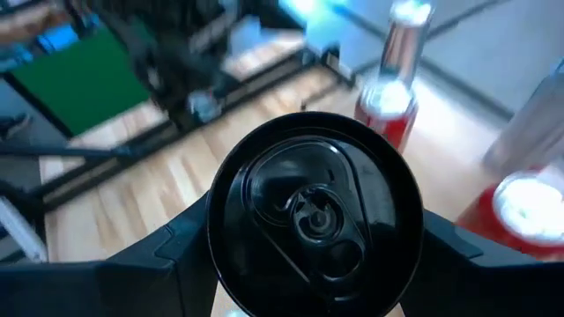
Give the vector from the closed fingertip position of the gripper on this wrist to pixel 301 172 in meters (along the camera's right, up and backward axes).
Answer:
(-0.005, 0.014, 0.035)

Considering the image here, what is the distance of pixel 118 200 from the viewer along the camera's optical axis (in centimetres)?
60.8

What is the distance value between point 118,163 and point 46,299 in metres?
0.70

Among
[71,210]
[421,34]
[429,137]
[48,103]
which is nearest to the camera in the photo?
[421,34]

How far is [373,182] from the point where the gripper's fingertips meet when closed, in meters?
0.04

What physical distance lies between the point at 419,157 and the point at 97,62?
1.54m

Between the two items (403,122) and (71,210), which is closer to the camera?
(403,122)

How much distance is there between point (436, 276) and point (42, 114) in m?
1.93

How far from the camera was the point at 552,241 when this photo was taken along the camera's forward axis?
0.20m

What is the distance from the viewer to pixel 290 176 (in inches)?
2.92

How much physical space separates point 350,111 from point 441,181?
12.35 inches

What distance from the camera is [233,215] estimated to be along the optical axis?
0.247ft

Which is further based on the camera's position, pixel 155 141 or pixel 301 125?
pixel 155 141

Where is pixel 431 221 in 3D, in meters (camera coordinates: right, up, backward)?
(0.041, -0.018, -0.077)

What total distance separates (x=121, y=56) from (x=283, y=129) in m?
1.63

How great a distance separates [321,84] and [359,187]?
666 millimetres

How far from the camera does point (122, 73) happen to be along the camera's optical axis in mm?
1471

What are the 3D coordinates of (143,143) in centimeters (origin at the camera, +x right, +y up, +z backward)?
(-32.2, 3.0, -67.0)

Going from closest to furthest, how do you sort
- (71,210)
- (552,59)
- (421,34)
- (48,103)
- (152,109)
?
(421,34)
(71,210)
(152,109)
(48,103)
(552,59)

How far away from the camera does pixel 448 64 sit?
1.85 m

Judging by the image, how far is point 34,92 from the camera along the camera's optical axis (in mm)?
1368

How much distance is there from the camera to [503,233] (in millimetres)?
216

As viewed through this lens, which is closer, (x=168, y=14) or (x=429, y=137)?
(x=168, y=14)

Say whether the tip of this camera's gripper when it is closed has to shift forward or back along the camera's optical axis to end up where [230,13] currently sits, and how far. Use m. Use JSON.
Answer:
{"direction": "forward", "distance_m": 0.194}

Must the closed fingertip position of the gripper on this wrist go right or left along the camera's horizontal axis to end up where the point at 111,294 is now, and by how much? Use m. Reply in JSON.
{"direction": "left", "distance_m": 0.035}

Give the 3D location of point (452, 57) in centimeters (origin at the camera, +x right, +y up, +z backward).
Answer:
(114.2, 64.9, -187.8)

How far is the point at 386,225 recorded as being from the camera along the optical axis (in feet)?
0.24
